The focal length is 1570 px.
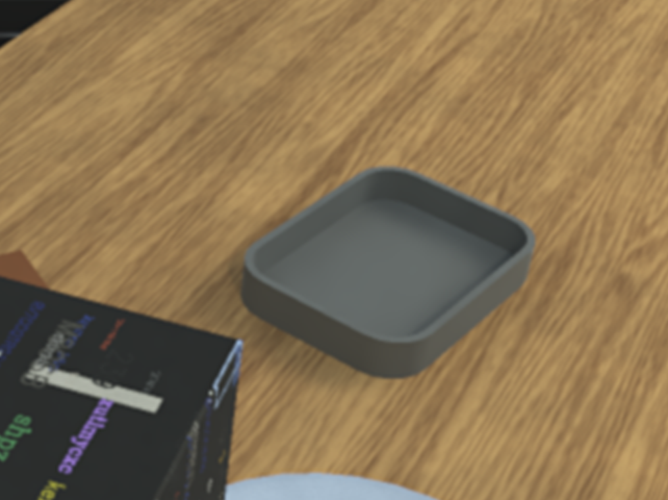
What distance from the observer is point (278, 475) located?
0.593 m

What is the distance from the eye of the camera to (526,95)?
910 mm

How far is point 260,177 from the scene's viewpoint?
0.801 metres

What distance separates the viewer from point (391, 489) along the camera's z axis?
595 millimetres

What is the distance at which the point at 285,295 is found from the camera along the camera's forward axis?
0.686 m

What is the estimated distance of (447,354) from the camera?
69.8 cm

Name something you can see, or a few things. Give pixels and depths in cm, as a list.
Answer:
- tray (387, 270): 74.1 cm
